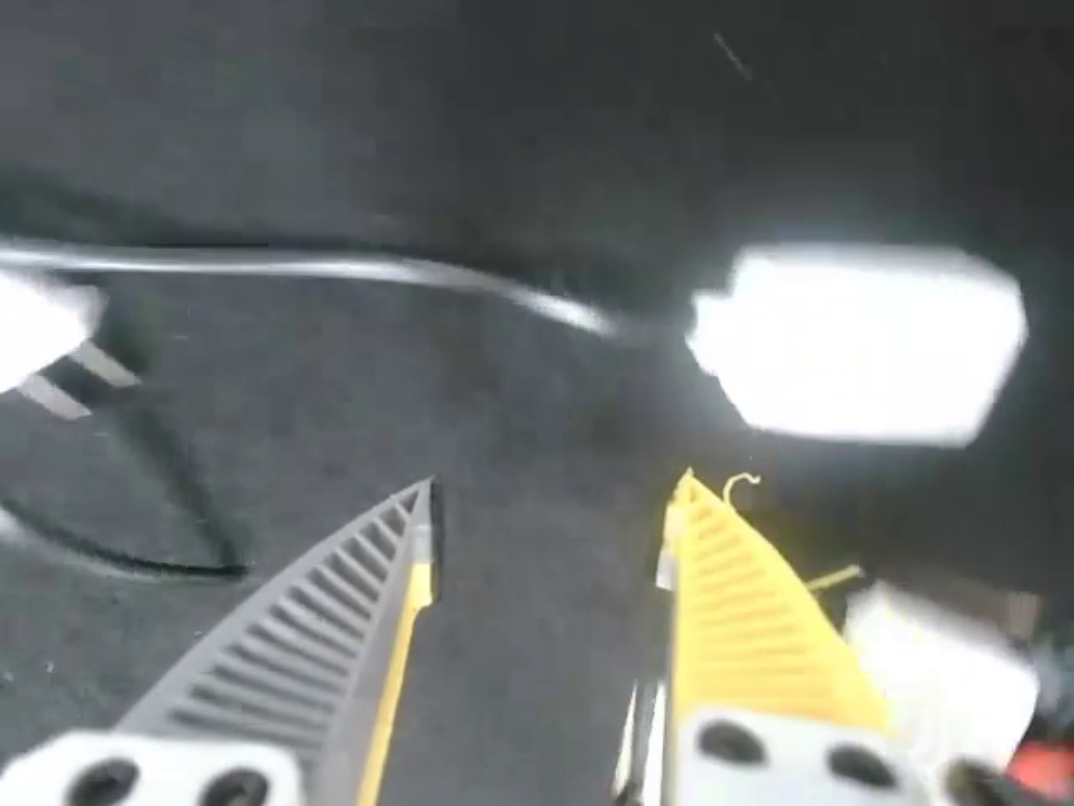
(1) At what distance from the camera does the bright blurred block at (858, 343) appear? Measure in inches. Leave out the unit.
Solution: 6.4
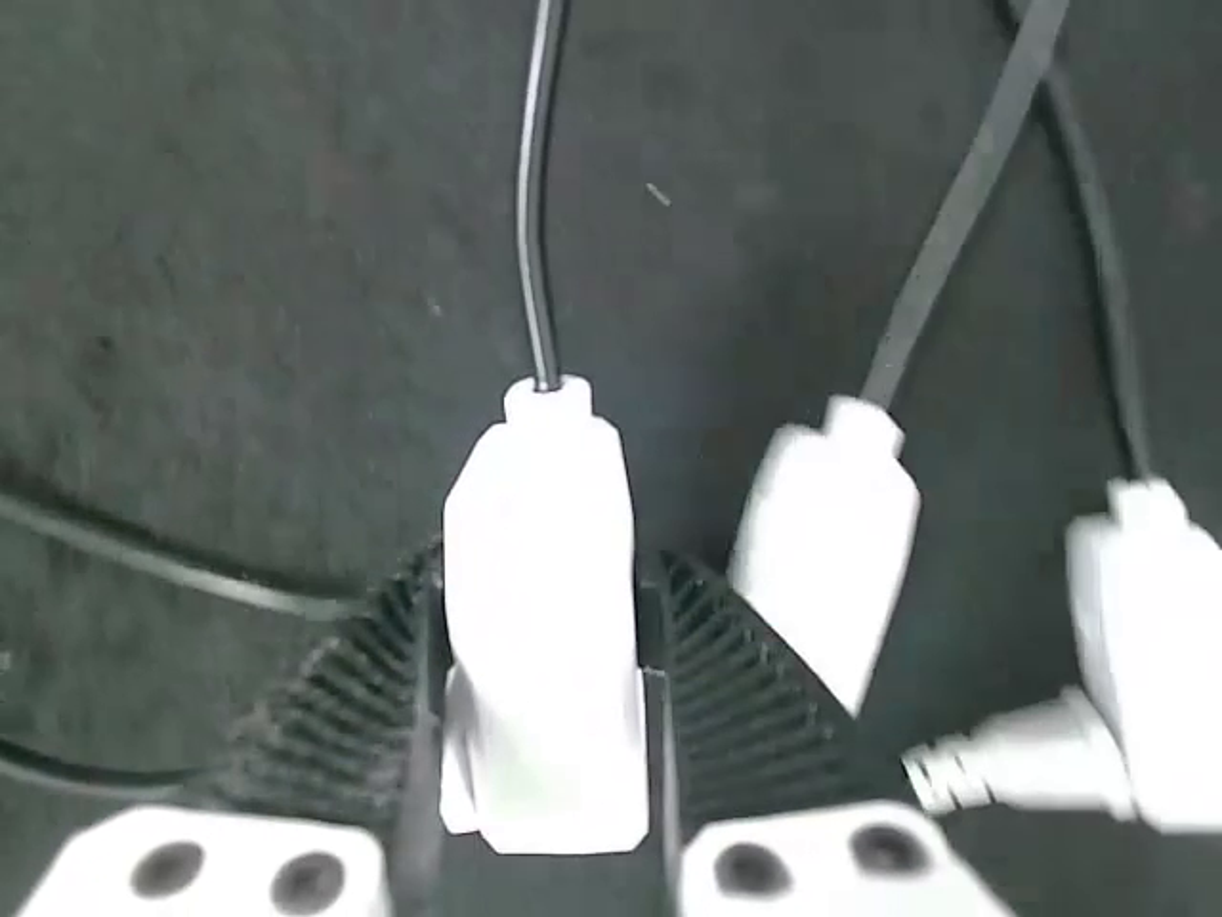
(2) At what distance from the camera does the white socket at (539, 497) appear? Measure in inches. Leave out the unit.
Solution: 4.6
